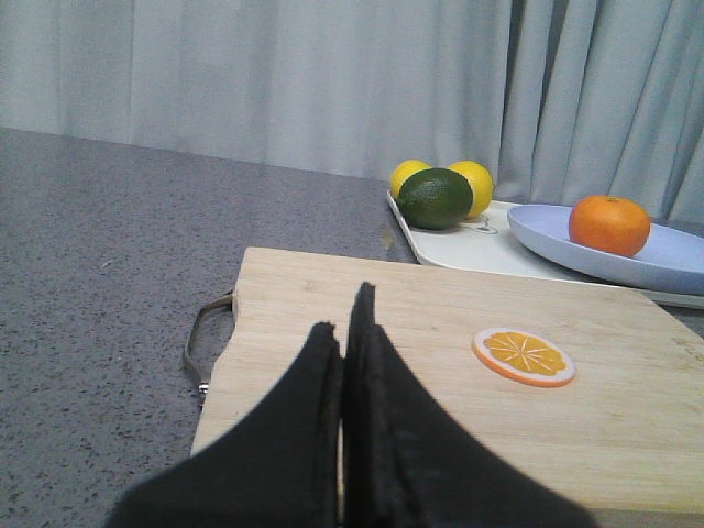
Is the surface at 286,387 or is the surface at 59,237 the farther one from the camera?
the surface at 59,237
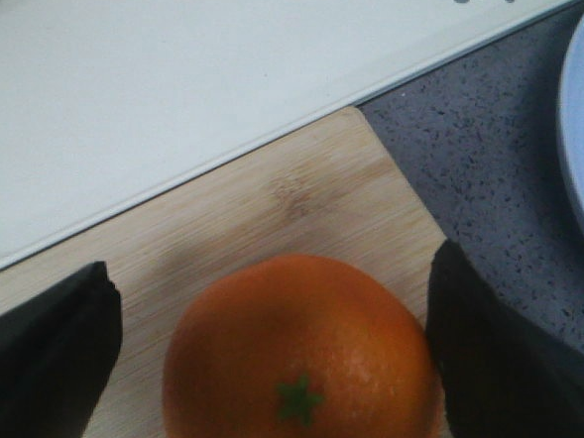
Is the surface at 141,264 or is the surface at 403,393 the farther one from the camera?
the surface at 141,264
